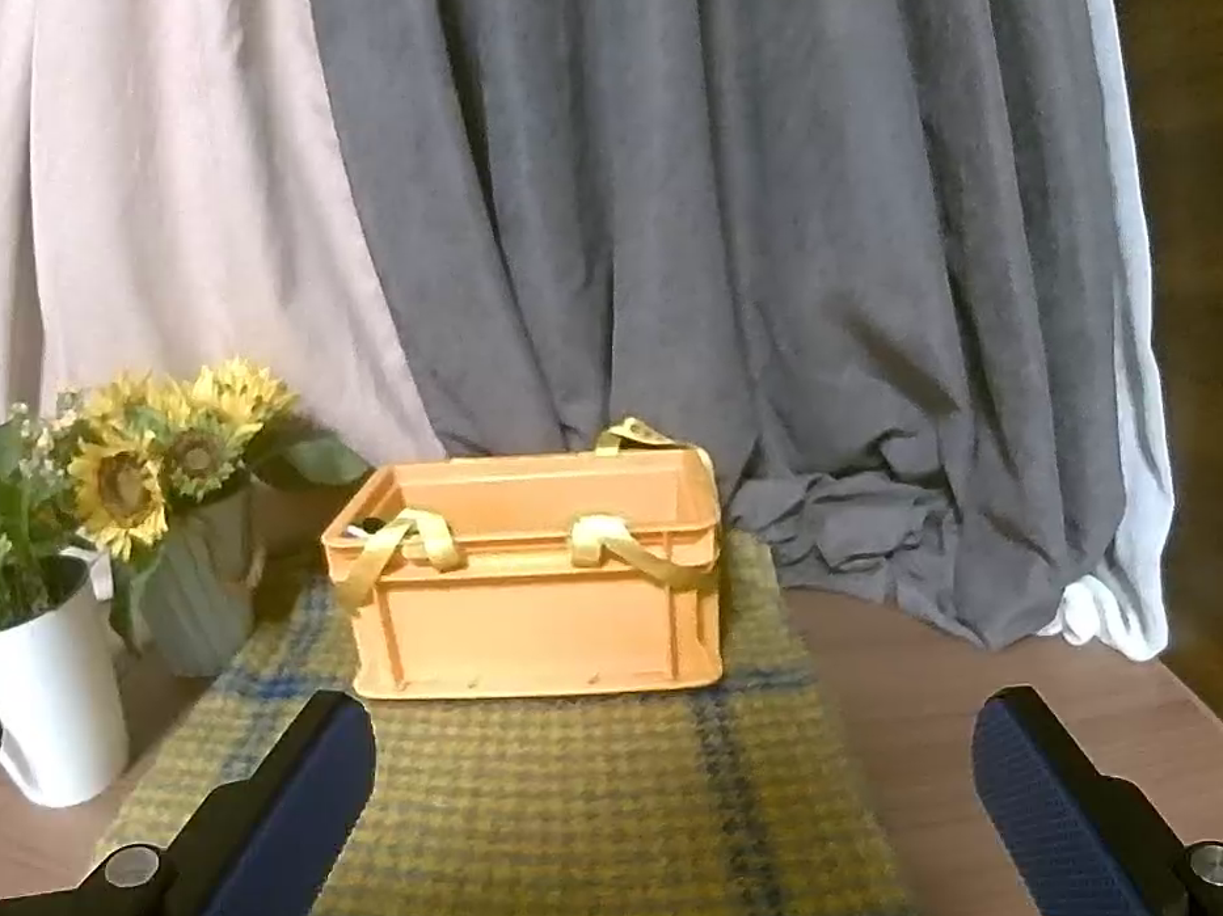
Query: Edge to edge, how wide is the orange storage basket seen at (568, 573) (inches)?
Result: 11.1 in.
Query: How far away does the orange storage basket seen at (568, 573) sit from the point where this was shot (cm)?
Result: 55.8 cm.
